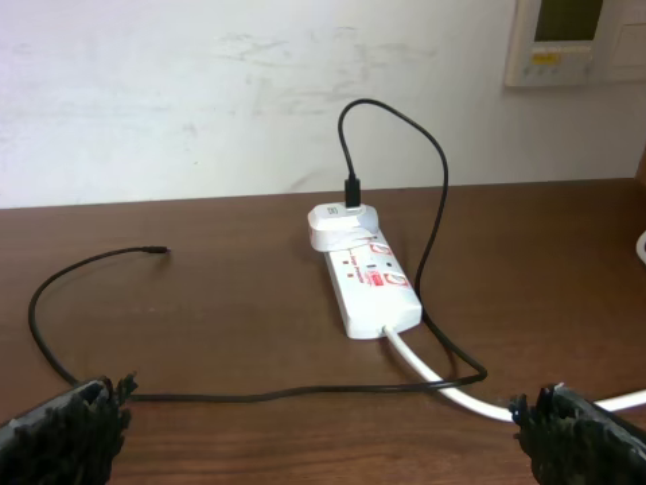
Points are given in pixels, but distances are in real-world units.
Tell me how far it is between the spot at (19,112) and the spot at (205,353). around 428 mm
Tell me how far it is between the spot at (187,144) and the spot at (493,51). around 416 mm
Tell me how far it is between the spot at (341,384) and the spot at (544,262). around 277 mm
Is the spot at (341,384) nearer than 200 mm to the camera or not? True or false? false
